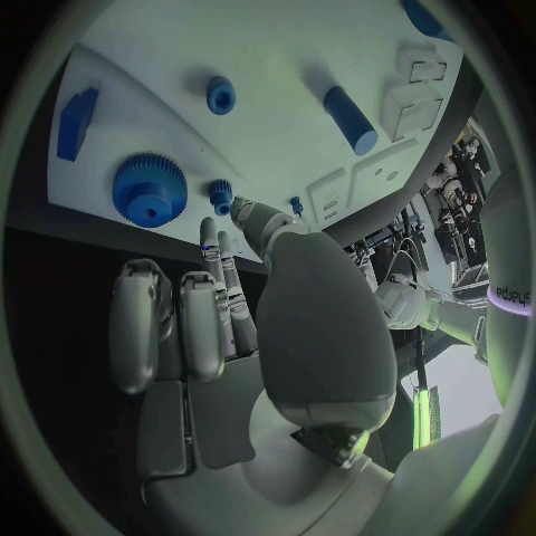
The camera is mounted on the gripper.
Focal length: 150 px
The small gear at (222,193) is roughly 0.8 in across.
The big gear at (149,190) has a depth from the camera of 3.2 in.
